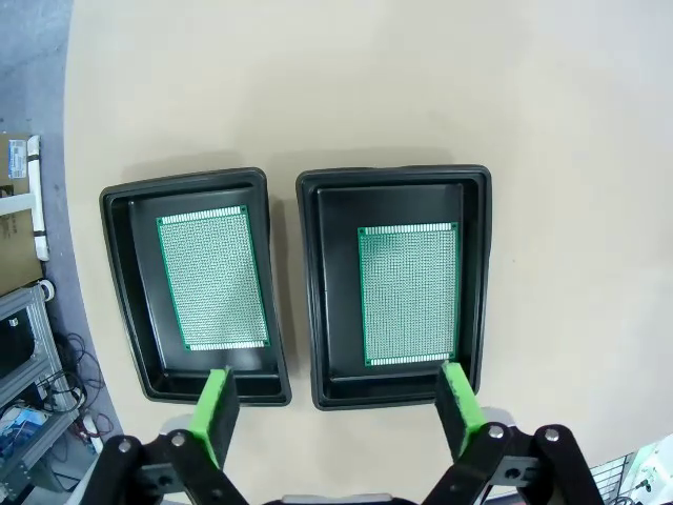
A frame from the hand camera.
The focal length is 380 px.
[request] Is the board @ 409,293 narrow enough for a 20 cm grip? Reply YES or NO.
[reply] YES.
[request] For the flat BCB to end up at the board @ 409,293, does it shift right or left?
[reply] Right.
